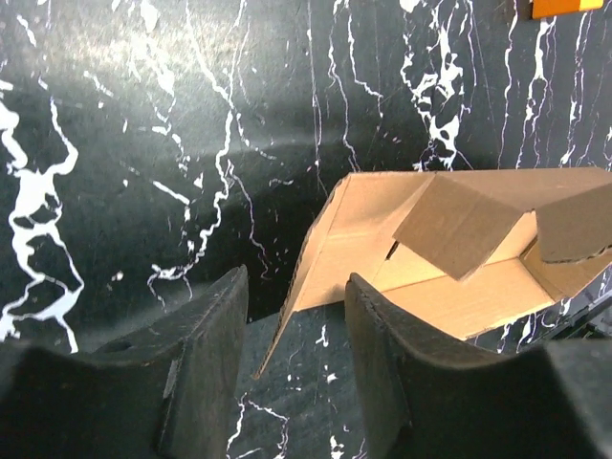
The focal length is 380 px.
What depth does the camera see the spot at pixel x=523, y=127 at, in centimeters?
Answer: 27.8
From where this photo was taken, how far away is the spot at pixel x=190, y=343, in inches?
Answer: 3.0
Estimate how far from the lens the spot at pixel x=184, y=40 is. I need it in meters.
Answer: 0.144
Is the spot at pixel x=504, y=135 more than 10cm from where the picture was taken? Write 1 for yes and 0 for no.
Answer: 1
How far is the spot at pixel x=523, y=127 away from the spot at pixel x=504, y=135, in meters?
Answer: 0.024
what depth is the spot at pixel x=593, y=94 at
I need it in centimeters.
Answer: 31.8
